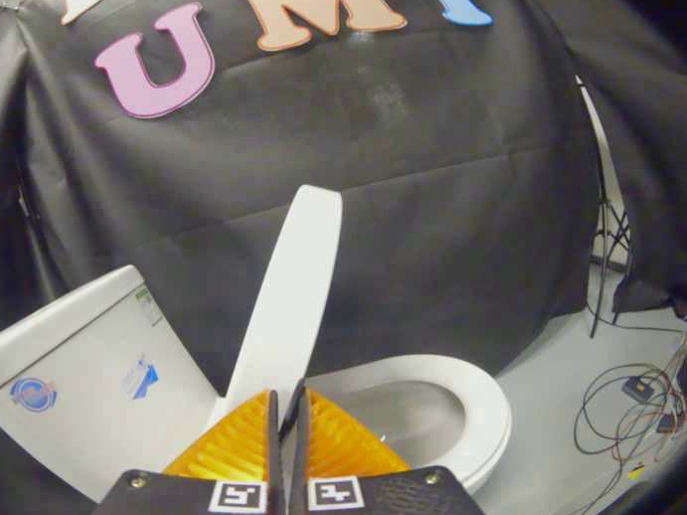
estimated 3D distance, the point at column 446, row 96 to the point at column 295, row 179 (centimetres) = 41
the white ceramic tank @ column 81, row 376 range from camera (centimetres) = 25
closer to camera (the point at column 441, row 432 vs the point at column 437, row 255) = point at column 441, row 432
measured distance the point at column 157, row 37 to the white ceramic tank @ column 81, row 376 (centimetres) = 86
